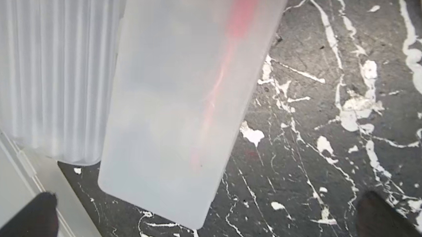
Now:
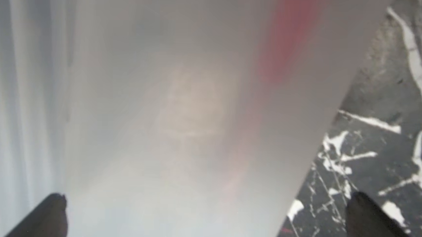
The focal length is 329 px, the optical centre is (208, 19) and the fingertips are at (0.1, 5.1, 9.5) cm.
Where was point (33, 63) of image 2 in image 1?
[98, 22]
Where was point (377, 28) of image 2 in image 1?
[304, 10]
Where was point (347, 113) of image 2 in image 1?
[290, 67]
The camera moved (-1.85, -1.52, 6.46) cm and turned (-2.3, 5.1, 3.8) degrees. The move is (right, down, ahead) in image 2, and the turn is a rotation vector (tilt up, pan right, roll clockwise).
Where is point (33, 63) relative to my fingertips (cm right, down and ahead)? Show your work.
Match in image 1: (98, 22)
Lens distortion: small
Corrected for the turn = (98, 22) rotated by (2.3, -5.1, -3.8) degrees = (64, 17)
Disparity in y = 17 − 63 = -46 px
Pixels from centre = 17 − 19 = -2 px
Depth = (focal length × move down − pixels from centre × move ahead) / disparity = (329 × (-1.52) − (-2) × 6.46) / (-46) = (-500.08 − (-12.92)) / (-46) = -487.16 / (-46) = 10.6 cm
Right of the camera = (x − centre x) × depth / focal length = (33 − 208) × 10.6 / 329 = -5.6 cm
Down from the camera = (y − centre y) × depth / focal length = (63 − 19) × 10.6 / 329 = 1.4 cm
Offset = (right, down, depth) − fingertips = (-5.6, 1.4, 10.6) − (0.1, 5.1, 9.5) = (-5.7, -3.7, 1.1) cm
Between the fingers? no
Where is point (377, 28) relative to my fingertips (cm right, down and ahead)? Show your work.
Match in image 1: (304, 10)
Lens distortion: small
Corrected for the turn = (304, 10) rotated by (2.3, -5.1, -3.8) degrees = (272, -8)
Disparity in x = 272 − 377 = -105 px
Pixels from centre = 272 − 208 = 64 px
Depth = (focal length × move right − pixels from centre × move ahead) / disparity = (329 × (-1.85) − 64 × 6.46) / (-105) = (-608.65 − 413.44) / (-105) = -1022.09 / (-105) = 9.7 cm
Right of the camera = (x − centre x) × depth / focal length = (377 − 208) × 9.7 / 329 = 5.0 cm
Down from the camera = (y − centre y) × depth / focal length = (28 − 19) × 9.7 / 329 = 0.3 cm
Offset = (right, down, depth) − fingertips = (5.0, 0.3, 9.7) − (0.1, 5.1, 9.5) = (4.9, -4.8, 0.2) cm
Between the fingers? no
